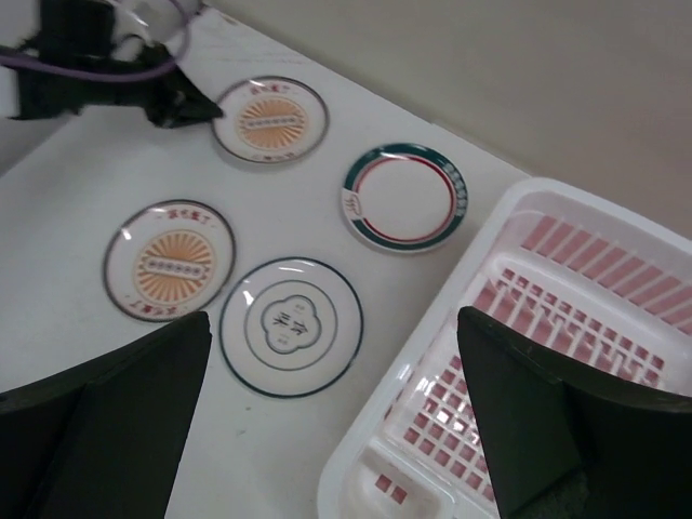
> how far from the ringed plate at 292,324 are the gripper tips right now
15.8 in.
